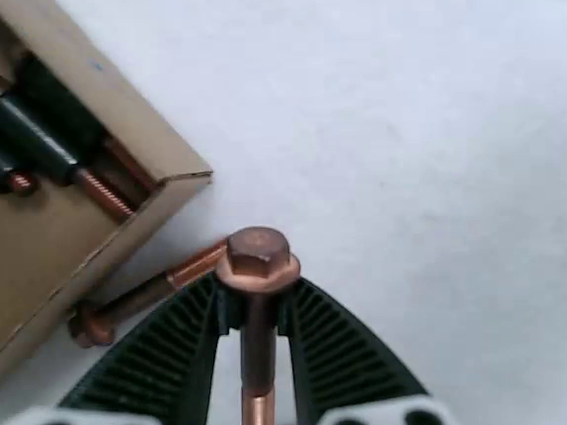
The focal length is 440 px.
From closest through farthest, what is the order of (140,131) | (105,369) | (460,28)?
(105,369)
(140,131)
(460,28)

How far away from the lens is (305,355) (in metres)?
0.097

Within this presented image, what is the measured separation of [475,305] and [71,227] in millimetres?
172

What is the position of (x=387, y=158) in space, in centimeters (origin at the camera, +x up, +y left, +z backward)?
(2.2, -4.1, -17.8)

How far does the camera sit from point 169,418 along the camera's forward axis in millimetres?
80

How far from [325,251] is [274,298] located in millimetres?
68

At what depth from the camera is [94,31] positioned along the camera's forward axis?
0.182m

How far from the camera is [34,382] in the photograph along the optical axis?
203mm

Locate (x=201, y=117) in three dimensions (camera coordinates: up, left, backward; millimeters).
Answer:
(39, 34, -183)

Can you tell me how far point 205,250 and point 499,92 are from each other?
0.425ft

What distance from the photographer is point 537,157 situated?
173 millimetres

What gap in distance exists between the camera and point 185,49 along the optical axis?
0.180 m

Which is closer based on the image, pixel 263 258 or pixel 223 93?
pixel 263 258

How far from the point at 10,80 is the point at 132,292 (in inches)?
4.03

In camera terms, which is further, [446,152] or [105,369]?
[446,152]

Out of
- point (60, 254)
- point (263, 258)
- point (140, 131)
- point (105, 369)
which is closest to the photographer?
point (105, 369)

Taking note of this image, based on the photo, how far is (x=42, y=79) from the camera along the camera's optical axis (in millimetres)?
172

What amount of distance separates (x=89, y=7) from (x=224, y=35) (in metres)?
0.057

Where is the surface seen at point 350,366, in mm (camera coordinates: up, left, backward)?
(-32, -14, -93)

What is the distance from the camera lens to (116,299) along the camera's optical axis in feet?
0.611

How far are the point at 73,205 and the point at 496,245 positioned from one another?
17.5 cm

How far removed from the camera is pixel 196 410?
90mm
